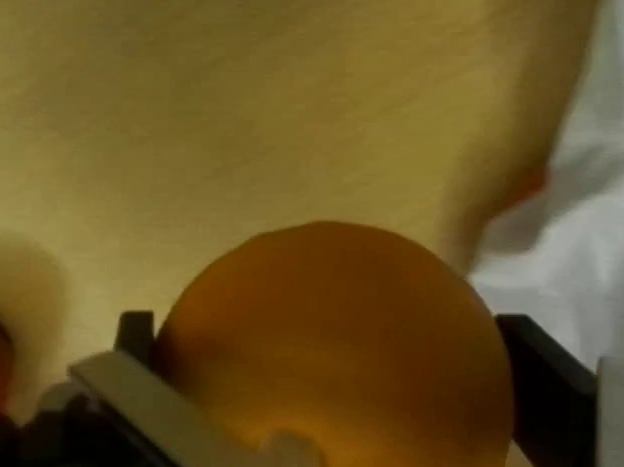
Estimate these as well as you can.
How far does the point at (454, 426) sit from the point at (259, 218)?
Options: 17.2 centimeters | 8.0 centimeters
Answer: 17.2 centimeters
How far does the point at (455, 408) sit from the point at (116, 123)?
Options: 19.0 centimeters | 13.1 centimeters
Answer: 19.0 centimeters
How far does the point at (394, 387) sit from the point at (320, 301)?
Options: 0.2 centimeters | 0.5 centimeters | 0.9 centimeters | 2.0 centimeters
Answer: 2.0 centimeters
I'm trying to tell which is farther from the camera, the point at (69, 166) or the point at (394, 387).
Options: the point at (69, 166) | the point at (394, 387)
Answer: the point at (69, 166)
